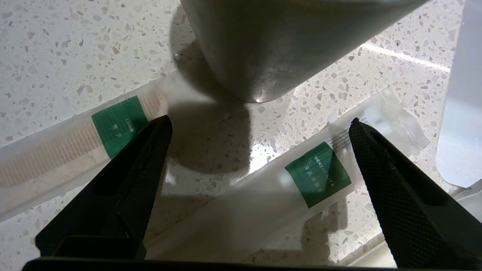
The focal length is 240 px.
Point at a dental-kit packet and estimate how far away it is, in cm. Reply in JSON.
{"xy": [318, 173], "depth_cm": 13.2}
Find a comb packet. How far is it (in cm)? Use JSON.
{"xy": [119, 126], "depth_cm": 14.0}
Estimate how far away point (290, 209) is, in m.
0.130
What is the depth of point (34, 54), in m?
0.144
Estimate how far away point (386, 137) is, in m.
0.139
